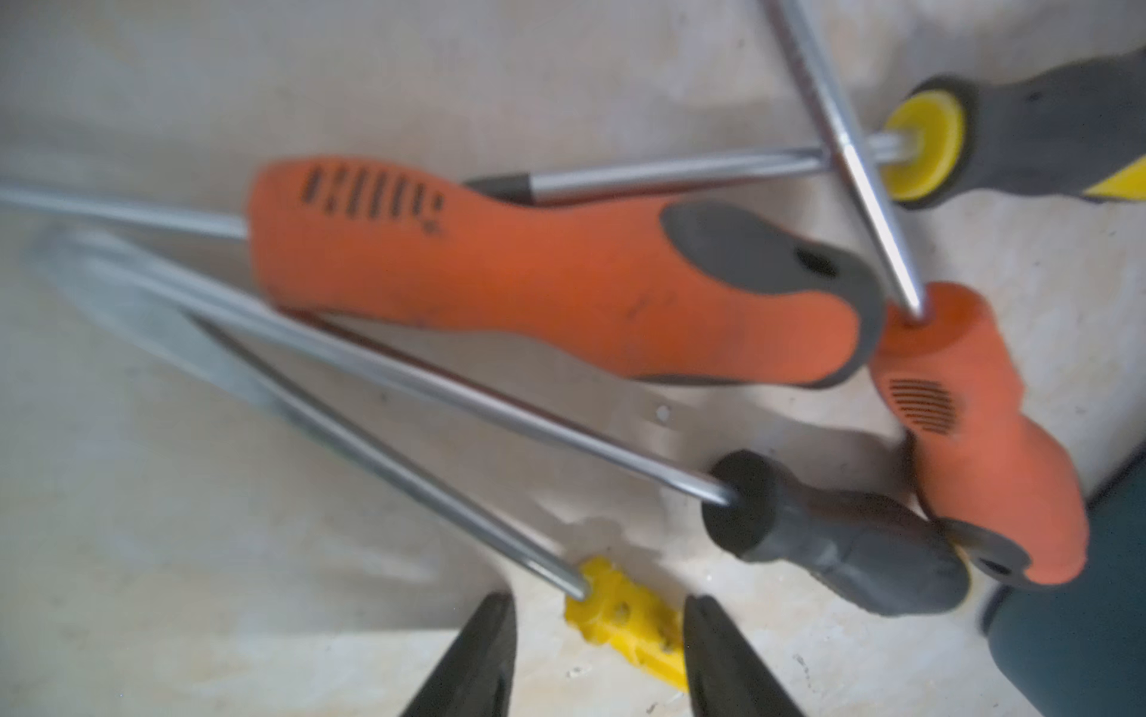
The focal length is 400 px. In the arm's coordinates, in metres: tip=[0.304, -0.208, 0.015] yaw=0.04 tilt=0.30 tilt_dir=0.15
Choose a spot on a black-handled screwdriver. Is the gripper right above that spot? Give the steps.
Black-handled screwdriver: at (837, 545)
Where the gripper would land: (585, 604)
Error right in the picture ~ 0.051 m
Error up in the picture ~ 0.019 m
Picture right, in the arm's axes = (cos(yaw), sin(yaw)) = (cos(0.04), sin(0.04)) = (0.999, 0.040)
Picture up, in the arm's axes = (-sin(yaw), cos(yaw)) = (-0.040, 0.999)
Move = error right * picture right + error up * picture up = 0.051 * (0.999, 0.040) + 0.019 * (-0.040, 0.999) = (0.050, 0.021) m
Goal = tip + move = (0.304, -0.208) + (0.050, 0.021) = (0.354, -0.187) m
Distance to move = sqrt(0.050**2 + 0.021**2) = 0.054 m
Lined up (within 0.02 m)? 0.054 >= 0.02, so no
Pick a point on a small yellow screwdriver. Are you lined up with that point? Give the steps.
Small yellow screwdriver: at (625, 620)
Where the gripper would land: (585, 604)
Error right in the picture ~ 0.007 m
Error up in the picture ~ 0.001 m
Picture right, in the arm's axes = (cos(yaw), sin(yaw)) = (cos(0.04), sin(0.04)) = (0.999, 0.040)
Picture up, in the arm's axes = (-sin(yaw), cos(yaw)) = (-0.040, 0.999)
Move = error right * picture right + error up * picture up = 0.007 * (0.999, 0.040) + 0.001 * (-0.040, 0.999) = (0.007, 0.001) m
Goal = tip + move = (0.304, -0.208) + (0.007, 0.001) = (0.311, -0.207) m
Distance to move = sqrt(0.007**2 + 0.001**2) = 0.007 m
Lined up (within 0.02 m)? 0.007 < 0.02, so yes
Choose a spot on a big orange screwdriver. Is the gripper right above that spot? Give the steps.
Big orange screwdriver: at (558, 273)
Where the gripper would land: (585, 604)
Error right in the picture ~ -0.008 m
Error up in the picture ~ 0.076 m
Picture right, in the arm's axes = (cos(yaw), sin(yaw)) = (cos(0.04), sin(0.04)) = (0.999, 0.040)
Picture up, in the arm's axes = (-sin(yaw), cos(yaw)) = (-0.040, 0.999)
Move = error right * picture right + error up * picture up = -0.008 * (0.999, 0.040) + 0.076 * (-0.040, 0.999) = (-0.011, 0.076) m
Goal = tip + move = (0.304, -0.208) + (-0.011, 0.076) = (0.293, -0.132) m
Distance to move = sqrt((-0.011)**2 + 0.076**2) = 0.077 m
Lined up (within 0.02 m)? 0.077 >= 0.02, so no
